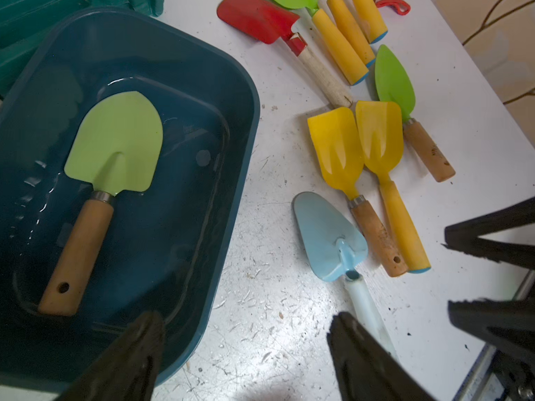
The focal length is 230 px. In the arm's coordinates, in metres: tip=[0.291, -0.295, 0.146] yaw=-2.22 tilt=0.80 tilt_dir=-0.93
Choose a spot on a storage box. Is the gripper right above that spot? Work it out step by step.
Storage box: at (234, 186)
Spot straight below the gripper: (207, 291)
Gap right in the picture ≈ 0.009 m
Gap up in the picture ≈ 0.077 m
Picture right, in the arm's axes = (cos(yaw), sin(yaw)) = (cos(-2.22), sin(-2.22)) = (-0.605, -0.797)
Picture up, in the arm's axes = (-sin(yaw), cos(yaw)) = (0.797, -0.605)
Move = gap right × picture right + gap up × picture up = 0.009 × (-0.605, -0.797) + 0.077 × (0.797, -0.605) = (0.056, -0.054) m
Goal = tip + move = (0.291, -0.295) + (0.056, -0.054) = (0.347, -0.349) m
Distance to move = √(0.056² + (-0.054)²) = 0.078 m
Lined up (within 0.02 m)? 0.078 ≥ 0.02, so no
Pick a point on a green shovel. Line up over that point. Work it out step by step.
Green shovel: at (100, 201)
Spot straight below the gripper: (207, 291)
Gap right in the picture ≈ -0.094 m
Gap up in the picture ≈ 0.069 m
Picture right, in the arm's axes = (cos(yaw), sin(yaw)) = (cos(-2.22), sin(-2.22)) = (-0.605, -0.797)
Picture up, in the arm's axes = (-sin(yaw), cos(yaw)) = (0.797, -0.605)
Move = gap right × picture right + gap up × picture up = -0.094 × (-0.605, -0.797) + 0.069 × (0.797, -0.605) = (0.112, 0.033) m
Goal = tip + move = (0.291, -0.295) + (0.112, 0.033) = (0.403, -0.262) m
Distance to move = √(0.112² + 0.033²) = 0.117 m
Lined up to begin with (within 0.02 m)? 0.117 ≥ 0.02, so no
